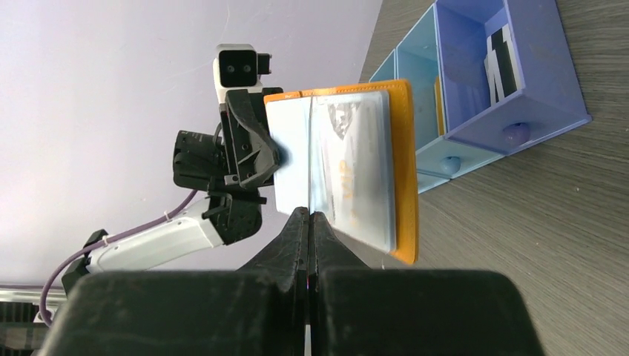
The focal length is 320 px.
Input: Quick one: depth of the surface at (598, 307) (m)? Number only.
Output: 0.216
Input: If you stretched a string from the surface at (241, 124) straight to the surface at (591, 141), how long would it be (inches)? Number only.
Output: 11.2
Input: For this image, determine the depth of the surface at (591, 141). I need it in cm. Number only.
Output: 23.9
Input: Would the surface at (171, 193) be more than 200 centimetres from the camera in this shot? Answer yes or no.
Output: no
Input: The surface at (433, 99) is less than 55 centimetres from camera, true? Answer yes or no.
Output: yes
